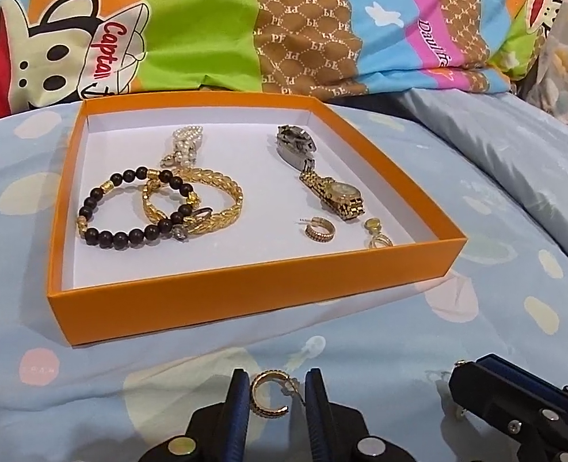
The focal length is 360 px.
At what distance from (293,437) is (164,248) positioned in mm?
110

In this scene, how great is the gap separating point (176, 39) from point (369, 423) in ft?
1.400

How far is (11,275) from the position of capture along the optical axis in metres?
0.136

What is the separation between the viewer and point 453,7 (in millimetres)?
544

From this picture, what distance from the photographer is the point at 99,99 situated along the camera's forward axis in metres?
0.244

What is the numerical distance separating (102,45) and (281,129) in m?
0.246

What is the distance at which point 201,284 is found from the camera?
12.6 centimetres

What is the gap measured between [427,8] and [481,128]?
0.288m

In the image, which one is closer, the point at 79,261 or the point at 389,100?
the point at 79,261

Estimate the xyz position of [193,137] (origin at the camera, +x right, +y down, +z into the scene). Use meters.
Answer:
(-0.066, -0.070, 0.250)

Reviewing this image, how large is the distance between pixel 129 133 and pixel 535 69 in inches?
43.08

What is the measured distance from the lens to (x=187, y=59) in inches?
14.60

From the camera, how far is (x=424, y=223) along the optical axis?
0.695 feet

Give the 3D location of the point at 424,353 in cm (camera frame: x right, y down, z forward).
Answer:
(6.8, 5.6, 15.2)

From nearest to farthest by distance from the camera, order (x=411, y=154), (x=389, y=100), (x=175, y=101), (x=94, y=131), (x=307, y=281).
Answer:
(x=307, y=281), (x=94, y=131), (x=175, y=101), (x=411, y=154), (x=389, y=100)

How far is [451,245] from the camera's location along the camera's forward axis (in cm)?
17.9

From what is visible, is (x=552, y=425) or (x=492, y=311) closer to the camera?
(x=552, y=425)

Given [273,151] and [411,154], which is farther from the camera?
[411,154]

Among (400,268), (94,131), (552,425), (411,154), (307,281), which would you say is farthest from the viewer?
(411,154)

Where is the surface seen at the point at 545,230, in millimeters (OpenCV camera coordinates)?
(277, -12, 302)

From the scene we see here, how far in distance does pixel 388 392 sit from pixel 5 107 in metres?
0.437

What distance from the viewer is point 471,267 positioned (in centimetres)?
21.5

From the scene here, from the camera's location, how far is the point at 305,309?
0.517 ft
